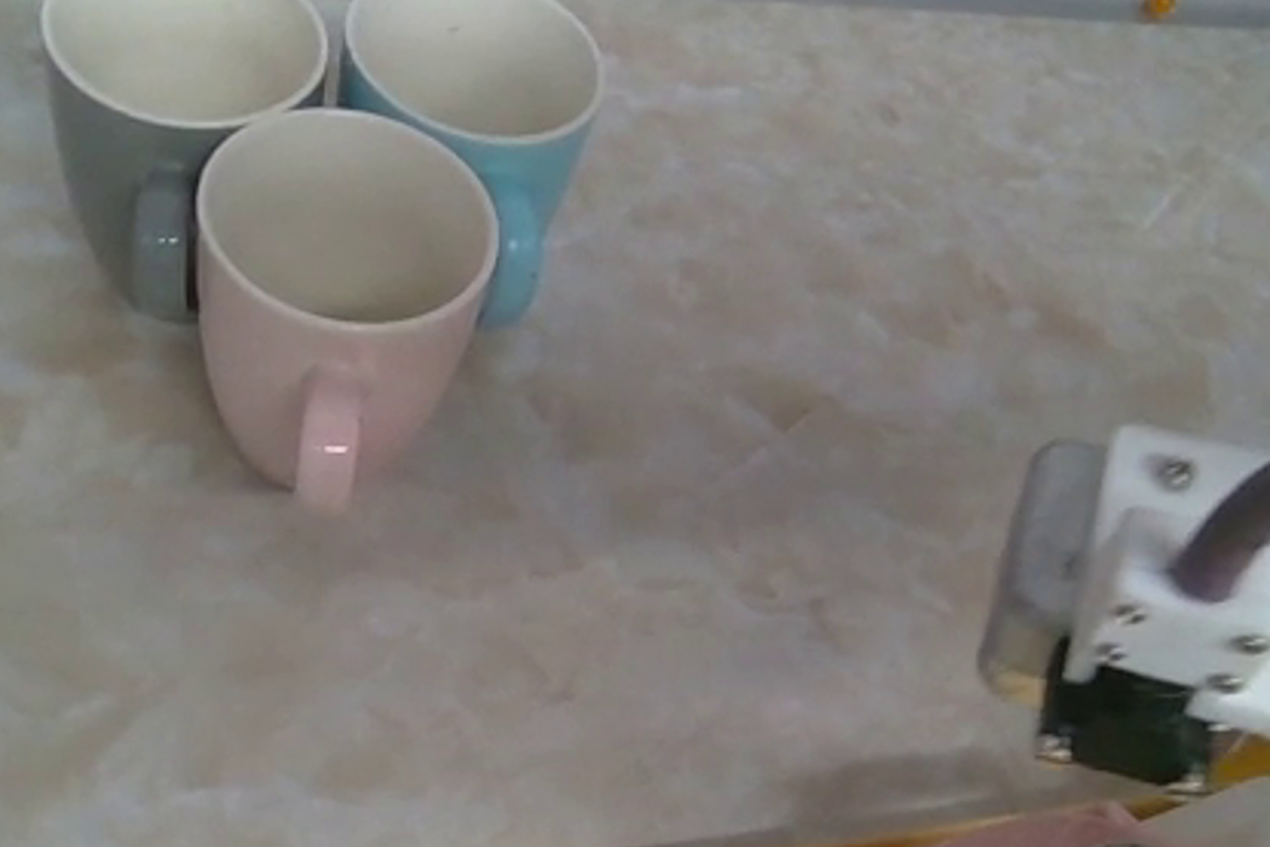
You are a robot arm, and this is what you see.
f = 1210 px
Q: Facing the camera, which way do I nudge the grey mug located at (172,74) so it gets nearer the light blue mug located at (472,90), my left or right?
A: left
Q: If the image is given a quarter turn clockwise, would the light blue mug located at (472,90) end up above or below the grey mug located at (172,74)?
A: below
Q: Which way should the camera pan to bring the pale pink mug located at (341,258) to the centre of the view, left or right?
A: left
